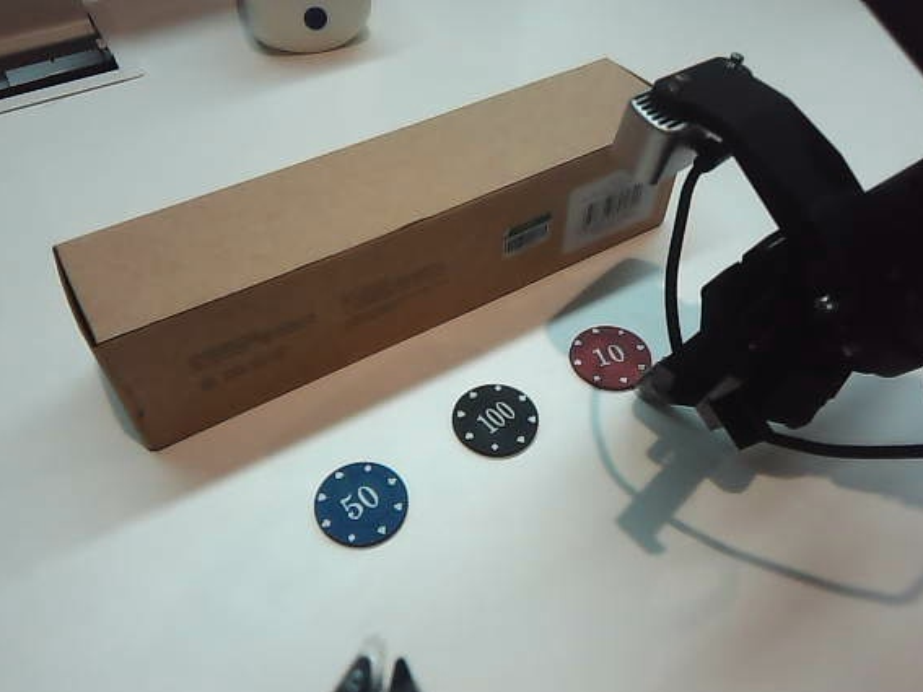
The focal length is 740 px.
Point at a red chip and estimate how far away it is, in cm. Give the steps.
Pixel: (611, 357)
Edge pixels: (578, 333), (639, 379)
Span in the image = √((639 - 578)² + (379 - 333)²) = 76 px
Real span ≈ 3.7 cm
Distance = focal length × real span / span in the image = 740 × 3.7 / 76 = 36.0 cm
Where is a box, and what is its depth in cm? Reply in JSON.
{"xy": [225, 300], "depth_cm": 28.2}
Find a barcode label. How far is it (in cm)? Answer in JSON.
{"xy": [611, 202], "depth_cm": 37.2}
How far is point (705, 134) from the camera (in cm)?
25.4
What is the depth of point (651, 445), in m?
0.321
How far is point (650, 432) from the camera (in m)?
0.325
